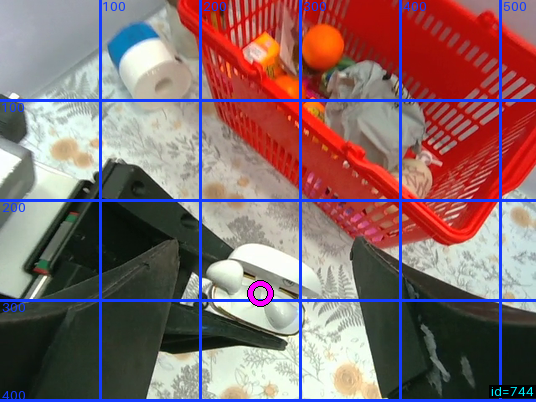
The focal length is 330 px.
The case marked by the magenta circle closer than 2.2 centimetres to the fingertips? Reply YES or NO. NO
